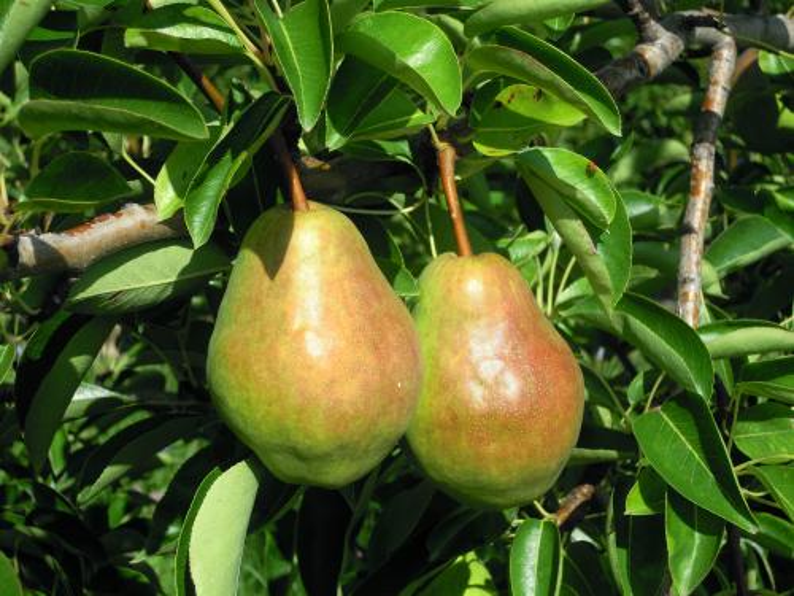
Input: How far does the pear located at (312, 348) lie from the point of view of this shot in centimetres? Answer in a sentence.
Output: In camera coordinates, the pear located at (312, 348) has a depth of 57.6 centimeters.
Input: How far does the twig located at (704, 178) lie from the point of view of this shot in centimetres? Answer in a sentence.
Output: In camera coordinates, the twig located at (704, 178) has a depth of 77.2 centimeters.
Input: How far does the leaf located at (104, 99) lie from the point of view of this shot in centimetres? Answer in a sentence.
Output: In camera coordinates, the leaf located at (104, 99) has a depth of 58.7 centimeters.
Input: How far does the pear stem located at (451, 196) lie from the point of view of this shot in centimetres? Answer in a sentence.
Output: In camera coordinates, the pear stem located at (451, 196) has a depth of 63.1 centimeters.
Input: How far does the spot at (731, 256) lie from the point of view of this shot in centimetres? Answer in a sentence.
Output: In camera coordinates, the spot at (731, 256) has a depth of 80.5 centimeters.
